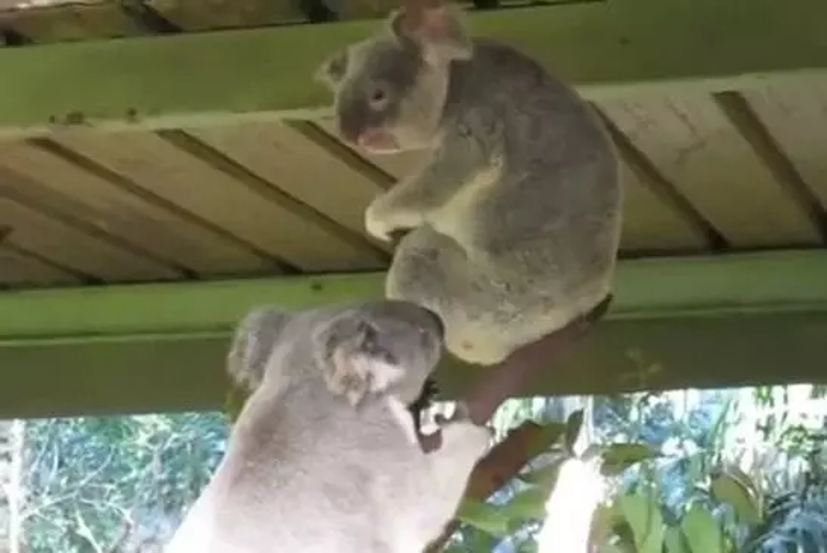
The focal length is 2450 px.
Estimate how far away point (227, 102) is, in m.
4.58
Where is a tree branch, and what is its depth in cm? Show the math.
Location: (500, 393)
Edges: (430, 550), (609, 296)
Apparent size = √((609 − 430)² + (550 − 296)²) = 311 px
Real size ≈ 48.0 cm
Distance from the camera = focal length × real size ÷ apparent size = 2450 × 48.0 ÷ 311 = 378.1 cm
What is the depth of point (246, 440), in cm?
339.2
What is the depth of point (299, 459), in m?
3.35
